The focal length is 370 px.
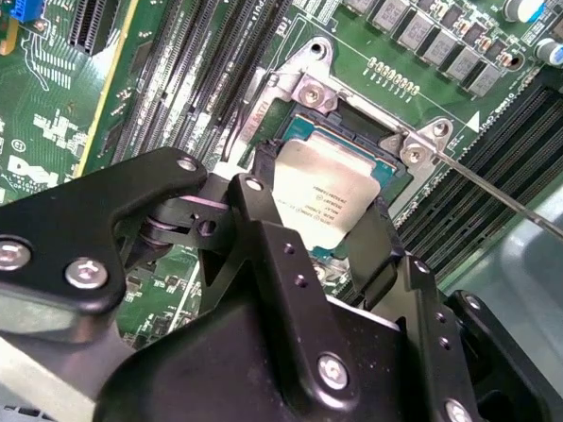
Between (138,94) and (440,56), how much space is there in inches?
4.10

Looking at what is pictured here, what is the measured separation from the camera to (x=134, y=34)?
0.327ft

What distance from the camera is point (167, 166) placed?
100 mm

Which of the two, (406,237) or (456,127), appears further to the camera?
(406,237)

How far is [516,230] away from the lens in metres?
0.17

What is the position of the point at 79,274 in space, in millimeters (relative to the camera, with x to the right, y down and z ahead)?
(-33, 10, 62)

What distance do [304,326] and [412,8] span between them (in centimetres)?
10.5

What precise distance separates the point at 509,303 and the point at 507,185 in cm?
5.1

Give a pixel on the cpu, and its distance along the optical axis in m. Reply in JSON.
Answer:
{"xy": [318, 188], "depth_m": 0.145}

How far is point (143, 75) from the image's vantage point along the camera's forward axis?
129 millimetres

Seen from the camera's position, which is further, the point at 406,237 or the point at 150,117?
the point at 406,237

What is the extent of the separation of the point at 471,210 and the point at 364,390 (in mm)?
117

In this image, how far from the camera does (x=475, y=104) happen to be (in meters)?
0.14

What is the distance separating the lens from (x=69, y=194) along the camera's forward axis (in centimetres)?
7.6

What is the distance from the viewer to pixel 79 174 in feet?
0.38

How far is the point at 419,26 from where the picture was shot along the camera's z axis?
116 mm

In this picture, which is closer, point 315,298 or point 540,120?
point 315,298

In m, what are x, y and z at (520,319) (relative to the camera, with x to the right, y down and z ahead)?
(0.099, 0.045, 0.151)
